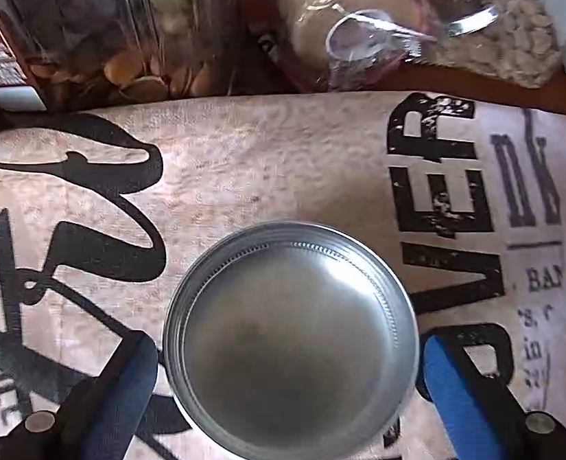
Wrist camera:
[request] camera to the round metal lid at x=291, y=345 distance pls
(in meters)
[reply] 0.119 meters
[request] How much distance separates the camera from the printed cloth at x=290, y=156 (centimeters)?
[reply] 13.4 centimeters
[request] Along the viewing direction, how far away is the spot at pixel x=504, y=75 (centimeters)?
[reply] 16.4 centimeters
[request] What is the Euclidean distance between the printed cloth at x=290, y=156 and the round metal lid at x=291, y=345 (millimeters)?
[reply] 59 millimeters
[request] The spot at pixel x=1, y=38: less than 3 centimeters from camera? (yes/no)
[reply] no
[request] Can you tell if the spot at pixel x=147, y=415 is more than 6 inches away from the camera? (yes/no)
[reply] no
